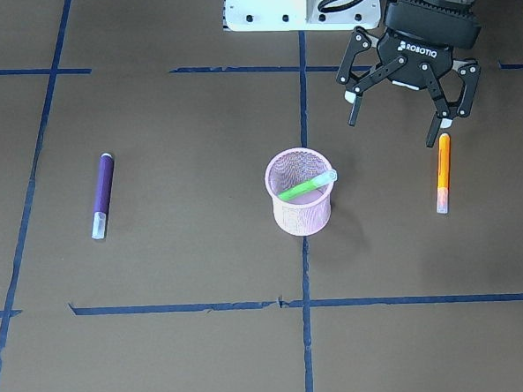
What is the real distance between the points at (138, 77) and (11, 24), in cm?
24.1
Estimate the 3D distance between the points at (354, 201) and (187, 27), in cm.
42.3
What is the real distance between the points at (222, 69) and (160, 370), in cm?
48.8
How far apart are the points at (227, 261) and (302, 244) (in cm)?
10.7
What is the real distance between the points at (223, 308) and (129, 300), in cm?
12.8
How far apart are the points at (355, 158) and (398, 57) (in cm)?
30.7
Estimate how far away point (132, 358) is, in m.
0.794
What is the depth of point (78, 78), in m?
0.969
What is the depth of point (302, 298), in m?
0.838
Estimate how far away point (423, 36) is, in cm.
60.5
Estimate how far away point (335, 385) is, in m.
0.789
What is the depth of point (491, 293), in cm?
85.1
